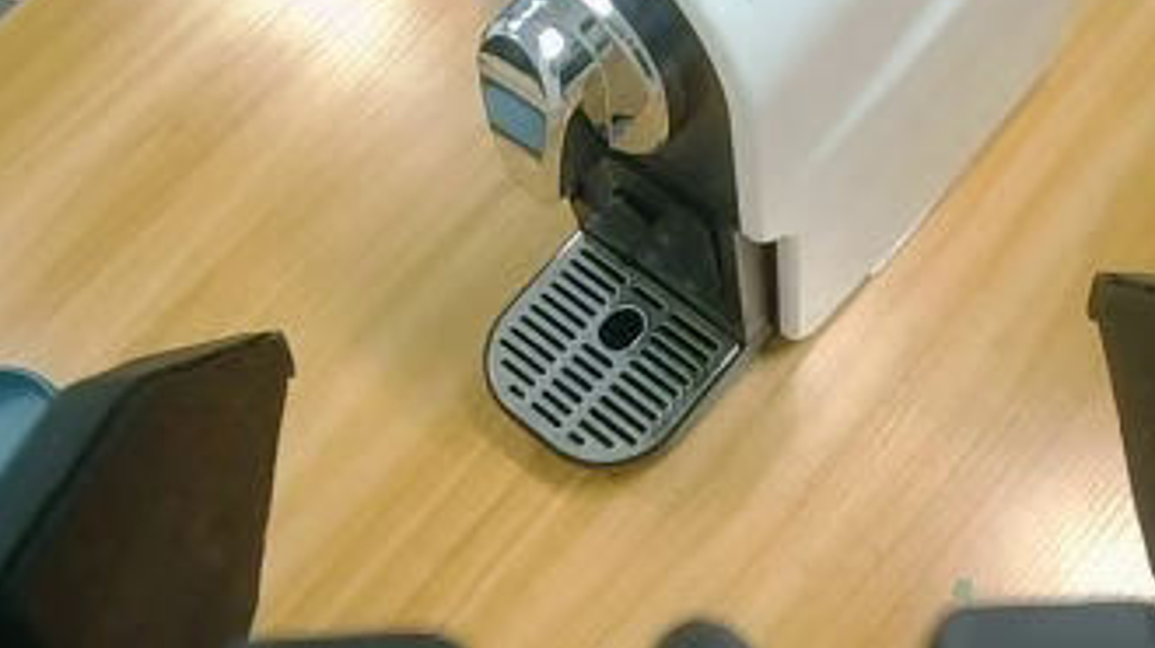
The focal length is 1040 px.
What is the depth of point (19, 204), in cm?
47.0
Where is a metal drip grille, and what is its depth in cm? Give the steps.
Pixel: (603, 359)
Opposite edges: (519, 298), (684, 422)
Apparent size = sqrt((684 - 519)**2 + (422 - 298)**2) = 206 px
Real size ~ 8.2 cm
Distance from the camera = focal length * real size / apparent size = 1040 * 8.2 / 206 = 41.4 cm
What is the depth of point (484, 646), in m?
0.38
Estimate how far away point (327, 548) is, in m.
0.40
